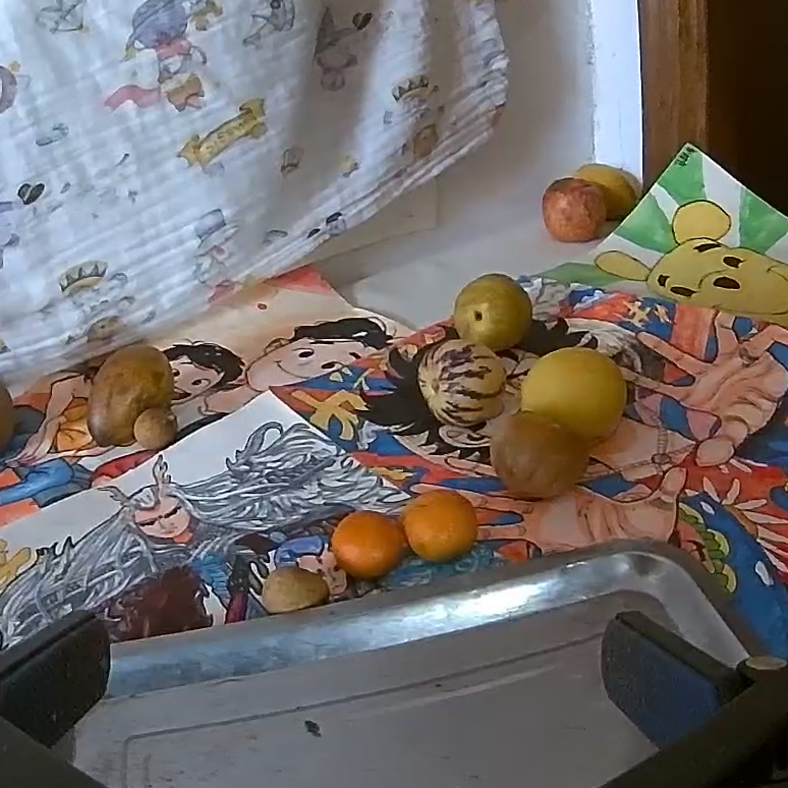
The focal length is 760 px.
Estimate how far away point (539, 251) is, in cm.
69.1
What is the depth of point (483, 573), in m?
0.334
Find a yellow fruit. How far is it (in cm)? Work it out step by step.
Pixel: (573, 393)
Opposite edges: (532, 368), (623, 412)
Span in the image = √((623 − 532)² + (412 − 368)²) = 101 px
Actual span ≈ 5.8 cm
Distance from the camera = focal length × actual span ÷ span in the image = 760 × 5.8 ÷ 101 = 43.6 cm
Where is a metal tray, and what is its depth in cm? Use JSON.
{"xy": [398, 712], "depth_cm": 29.4}
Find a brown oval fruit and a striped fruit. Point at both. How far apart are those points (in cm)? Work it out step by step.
Brown oval fruit: pixel (130, 393), depth ≈ 47.5 cm
Striped fruit: pixel (459, 378), depth ≈ 43.6 cm
Offset in the image plane ≈ 20.4 cm
Depth offset = 47.5 − 43.6 = 3.9 cm
Straight-line distance = √(offset in the image plane² + depth offset²) = √(20.4² + 3.9²) = 20.8 cm
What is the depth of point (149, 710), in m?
0.306
